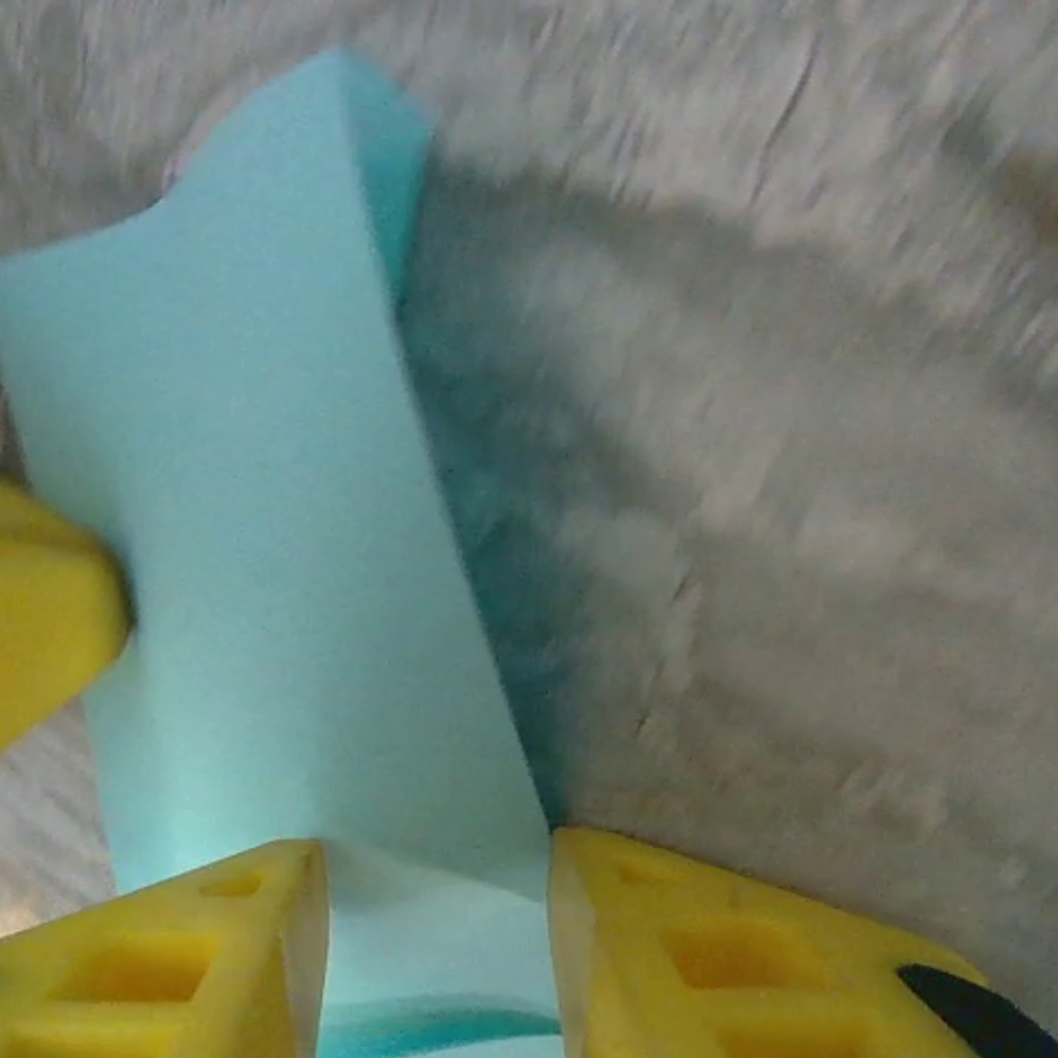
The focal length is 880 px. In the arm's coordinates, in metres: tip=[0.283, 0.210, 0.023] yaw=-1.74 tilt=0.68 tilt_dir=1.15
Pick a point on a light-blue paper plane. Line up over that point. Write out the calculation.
Light-blue paper plane: at (197, 355)
Where the gripper would land: (474, 846)
Error right in the image: about -0.036 m
Error up in the image: about 0.053 m
Image right, in the arm's axes = (cos(yaw), sin(yaw)) = (cos(-1.74), sin(-1.74)) = (-0.168, -0.986)
Image up, in the arm's axes = (-sin(yaw), cos(yaw)) = (0.986, -0.168)
Move = error right * image right + error up * image up = -0.036 * (-0.168, -0.986) + 0.053 * (0.986, -0.168) = (0.058, 0.027) m
Goal = tip + move = (0.283, 0.210) + (0.058, 0.027) = (0.341, 0.237) m
Distance to move = sqrt(0.058^2 + 0.027^2) = 0.064 m
Lined up already (within 0.02 m)? 0.064 >= 0.02, so no
